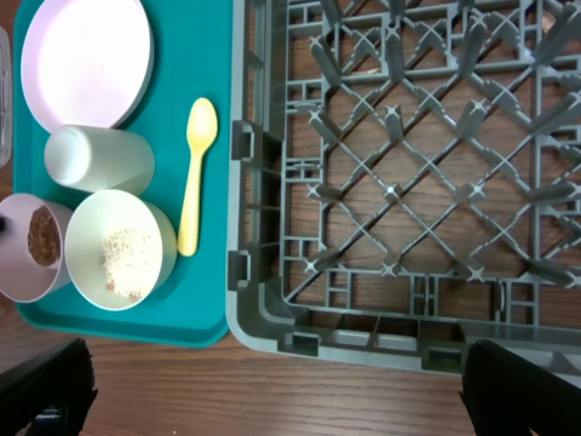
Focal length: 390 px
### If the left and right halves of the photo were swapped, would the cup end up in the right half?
yes

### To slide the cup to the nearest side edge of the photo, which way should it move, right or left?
left

